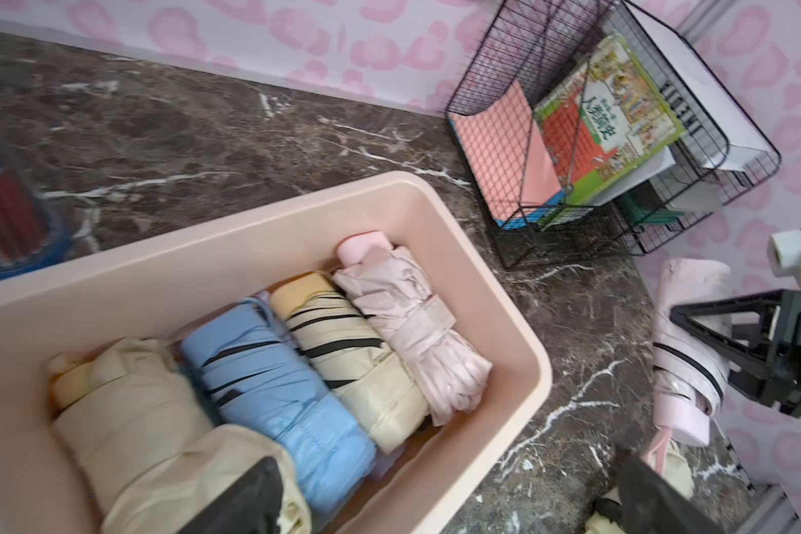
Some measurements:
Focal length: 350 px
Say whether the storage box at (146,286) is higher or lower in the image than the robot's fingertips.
higher
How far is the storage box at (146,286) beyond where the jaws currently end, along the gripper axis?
about 11.6 cm
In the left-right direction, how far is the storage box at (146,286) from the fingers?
left: 17.6 cm
